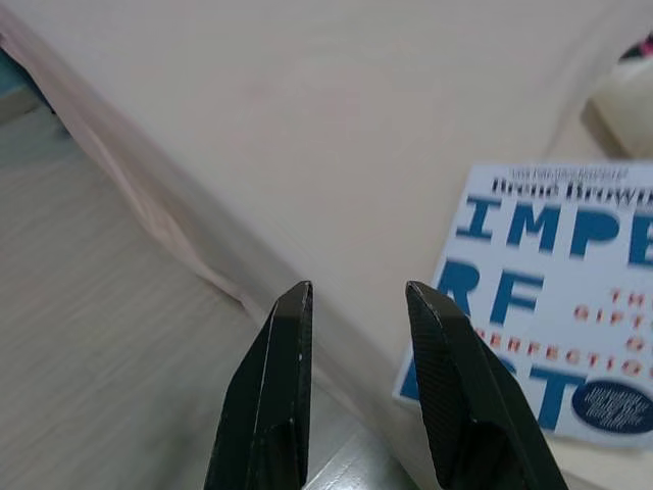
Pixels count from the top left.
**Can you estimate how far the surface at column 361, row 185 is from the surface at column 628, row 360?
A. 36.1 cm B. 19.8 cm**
B.

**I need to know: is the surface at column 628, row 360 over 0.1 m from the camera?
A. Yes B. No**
A.

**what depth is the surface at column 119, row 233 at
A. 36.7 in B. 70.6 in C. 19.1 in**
A.

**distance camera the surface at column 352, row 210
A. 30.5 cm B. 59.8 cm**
A.

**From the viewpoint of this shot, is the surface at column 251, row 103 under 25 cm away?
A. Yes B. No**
B.

